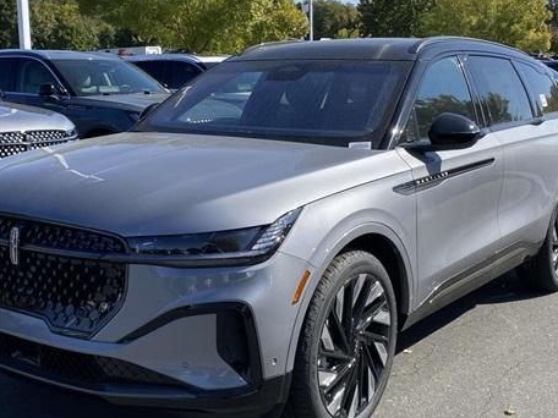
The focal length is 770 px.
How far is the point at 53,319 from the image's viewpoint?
3.00 meters

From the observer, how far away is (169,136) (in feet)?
13.9

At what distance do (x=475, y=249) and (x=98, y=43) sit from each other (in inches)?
3035

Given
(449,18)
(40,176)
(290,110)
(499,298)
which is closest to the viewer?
(40,176)

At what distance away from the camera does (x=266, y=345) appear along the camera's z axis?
115 inches

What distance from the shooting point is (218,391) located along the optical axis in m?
2.86

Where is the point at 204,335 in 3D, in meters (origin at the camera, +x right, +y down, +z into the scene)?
(-0.27, 0.47, 2.84)

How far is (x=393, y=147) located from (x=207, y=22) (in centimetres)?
3225

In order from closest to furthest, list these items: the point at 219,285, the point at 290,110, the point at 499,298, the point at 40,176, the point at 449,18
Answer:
1. the point at 219,285
2. the point at 40,176
3. the point at 290,110
4. the point at 499,298
5. the point at 449,18

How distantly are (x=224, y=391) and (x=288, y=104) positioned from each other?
1920 millimetres

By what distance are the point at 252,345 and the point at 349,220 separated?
2.45 feet

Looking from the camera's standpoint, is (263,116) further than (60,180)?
Yes

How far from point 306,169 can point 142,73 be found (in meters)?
8.42

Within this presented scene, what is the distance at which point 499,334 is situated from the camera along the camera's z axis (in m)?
4.86

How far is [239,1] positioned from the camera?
34.1 m

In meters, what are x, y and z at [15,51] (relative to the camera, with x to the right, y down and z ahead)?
(-3.78, -2.25, 10.91)

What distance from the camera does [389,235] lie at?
359cm

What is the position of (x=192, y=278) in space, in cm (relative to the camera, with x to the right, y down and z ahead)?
(-32, 25, 282)

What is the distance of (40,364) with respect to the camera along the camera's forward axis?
9.97ft

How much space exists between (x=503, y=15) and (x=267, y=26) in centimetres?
2096

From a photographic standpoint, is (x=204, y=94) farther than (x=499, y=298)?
No

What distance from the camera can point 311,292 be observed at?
3.10 metres

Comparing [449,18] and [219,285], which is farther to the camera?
[449,18]
